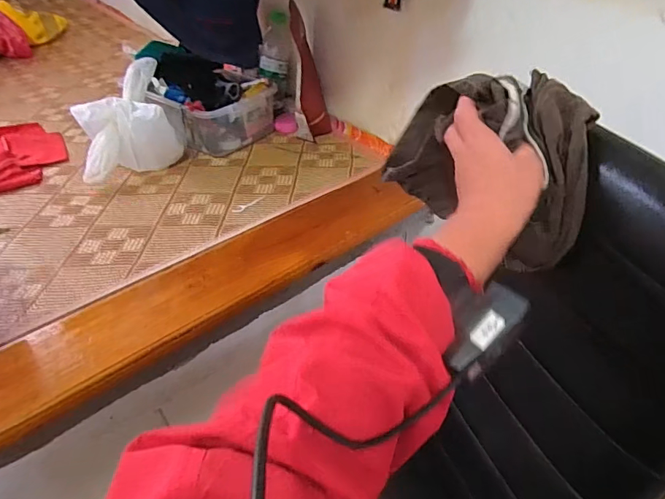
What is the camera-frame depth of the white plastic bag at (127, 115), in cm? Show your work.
Edges: (134, 60), (158, 171)
Real size across the line of sight ≈ 21.4 cm
Size in pixels = √((158 - 134)² + (171 - 60)²) = 114 px
Focal length ≈ 460 px
Distance from the camera = focal length × real size / size in pixels = 460 × 21.4 / 114 = 86.4 cm
